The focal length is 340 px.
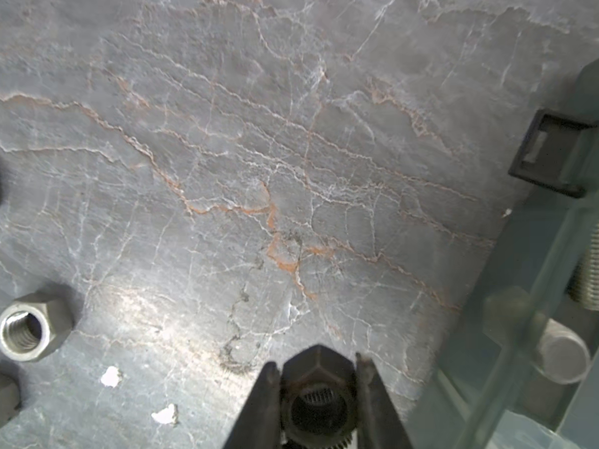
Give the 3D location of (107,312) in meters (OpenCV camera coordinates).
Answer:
(-0.088, 0.037, 0.163)

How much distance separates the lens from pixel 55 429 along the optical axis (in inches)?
6.61

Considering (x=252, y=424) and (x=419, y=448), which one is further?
(x=419, y=448)

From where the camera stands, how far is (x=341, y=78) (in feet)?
0.490

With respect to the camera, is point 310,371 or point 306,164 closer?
point 310,371

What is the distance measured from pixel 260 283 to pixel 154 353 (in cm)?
5.7

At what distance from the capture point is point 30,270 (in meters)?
0.163

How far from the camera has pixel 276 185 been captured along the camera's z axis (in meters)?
0.154

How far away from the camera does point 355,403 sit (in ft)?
0.289

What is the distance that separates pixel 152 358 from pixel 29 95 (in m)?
0.127

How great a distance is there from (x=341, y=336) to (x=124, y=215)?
0.112 m

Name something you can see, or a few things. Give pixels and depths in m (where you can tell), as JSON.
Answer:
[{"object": "box latch", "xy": [554, 157], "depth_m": 0.121}, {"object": "black nut", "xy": [316, 407], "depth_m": 0.093}, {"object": "table", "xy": [242, 82], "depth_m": 0.152}, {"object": "grey box", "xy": [541, 254]}]

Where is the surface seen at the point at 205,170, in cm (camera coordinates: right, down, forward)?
(-4.3, -2.4, 15.5)

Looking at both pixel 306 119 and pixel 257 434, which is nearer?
pixel 257 434

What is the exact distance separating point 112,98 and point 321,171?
10.2 centimetres

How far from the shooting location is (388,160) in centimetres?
15.1

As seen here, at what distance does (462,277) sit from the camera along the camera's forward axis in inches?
6.06

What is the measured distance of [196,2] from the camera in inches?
5.92
